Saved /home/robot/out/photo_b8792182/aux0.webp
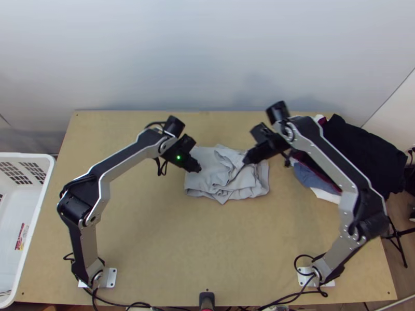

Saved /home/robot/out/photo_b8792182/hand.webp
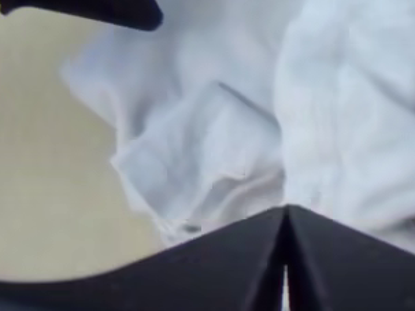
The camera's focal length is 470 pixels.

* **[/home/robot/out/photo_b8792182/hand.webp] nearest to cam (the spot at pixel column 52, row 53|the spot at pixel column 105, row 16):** the spot at pixel column 105, row 16
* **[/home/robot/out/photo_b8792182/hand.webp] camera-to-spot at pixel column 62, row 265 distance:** 34.3cm
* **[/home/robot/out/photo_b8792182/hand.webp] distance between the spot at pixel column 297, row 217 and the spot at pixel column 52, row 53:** 32.9cm
